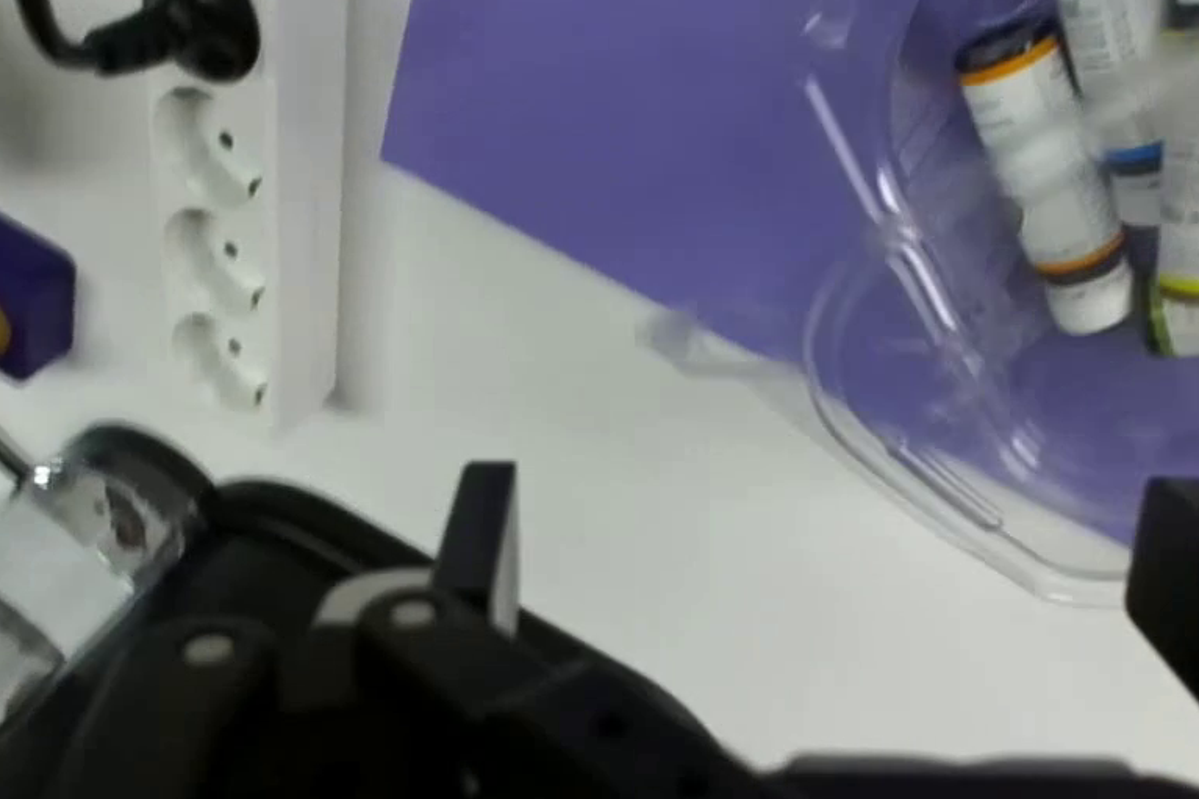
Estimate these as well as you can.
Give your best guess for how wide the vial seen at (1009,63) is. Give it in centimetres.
I'd estimate 2.2 cm.
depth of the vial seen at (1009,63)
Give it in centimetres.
Looks like 27.6 cm.
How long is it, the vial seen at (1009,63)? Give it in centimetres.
around 8.5 cm
